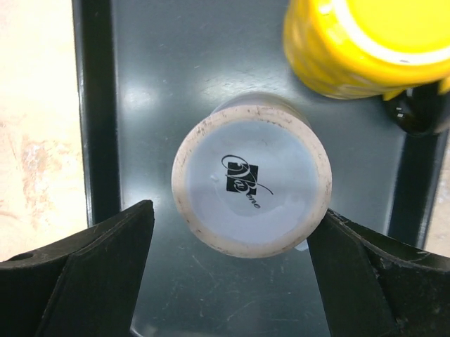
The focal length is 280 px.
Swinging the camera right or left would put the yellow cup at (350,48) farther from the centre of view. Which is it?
left

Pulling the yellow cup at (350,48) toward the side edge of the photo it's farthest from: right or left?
left

